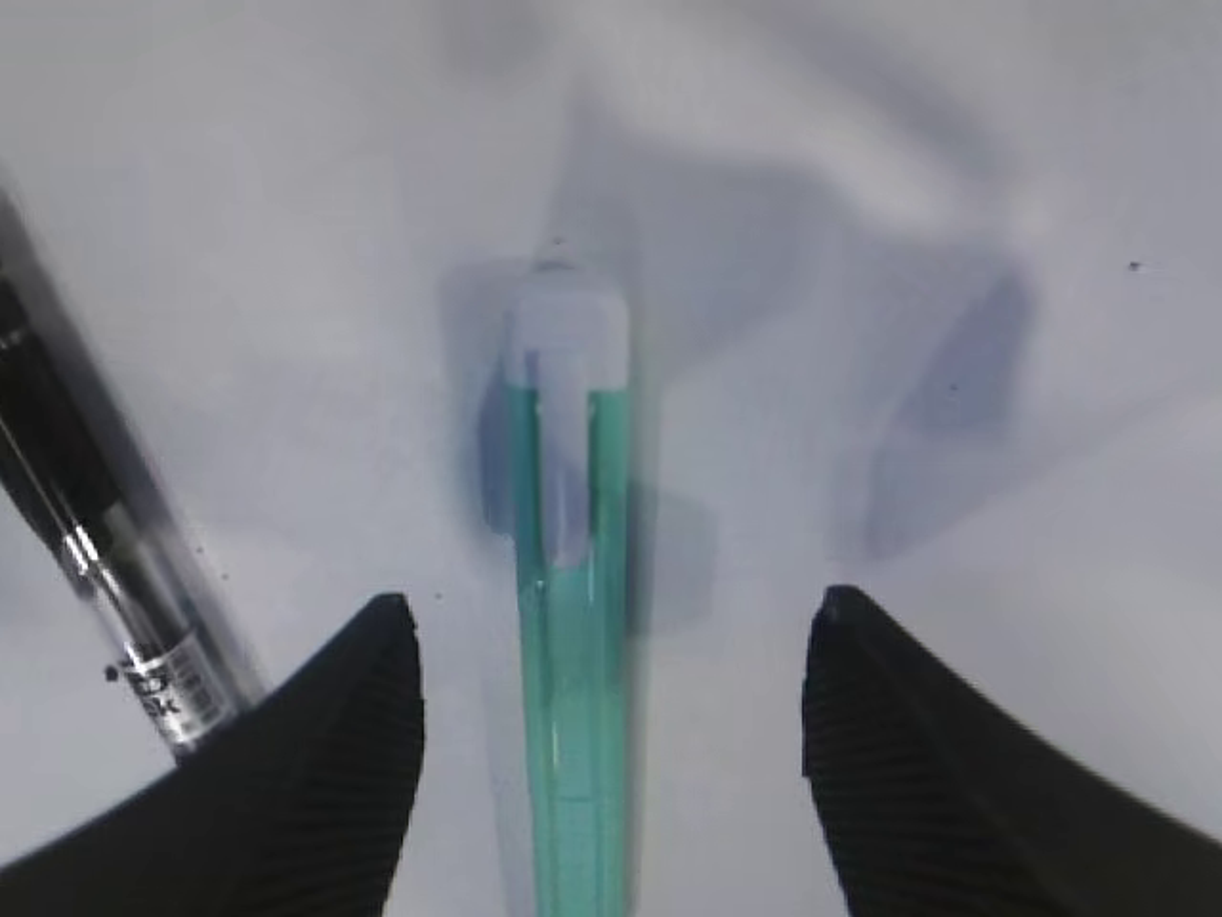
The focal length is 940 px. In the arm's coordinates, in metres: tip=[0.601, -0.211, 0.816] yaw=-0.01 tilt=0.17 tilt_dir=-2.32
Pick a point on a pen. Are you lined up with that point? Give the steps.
Pen: at (58, 476)
Spot straight below the gripper: (609, 586)
Offset right in the image ≈ -0.075 m
Offset up in the image ≈ 0.012 m
Image right, in the arm's axes = (cos(yaw), sin(yaw)) = (cos(-0.01), sin(-0.01)) = (1.000, -0.010)
Image up, in the arm's axes = (-sin(yaw), cos(yaw)) = (0.010, 1.000)
Move = offset right × image right + offset up × image up = -0.075 × (1.000, -0.010) + 0.012 × (0.010, 1.000) = (-0.075, 0.013) m
New position = tip + move = (0.601, -0.211) + (-0.075, 0.013) = (0.526, -0.198) m
Length of the move = √((-0.075)² + 0.013²) = 0.076 m
Lined up (within 0.02 m)? 0.076 ≥ 0.02, so no
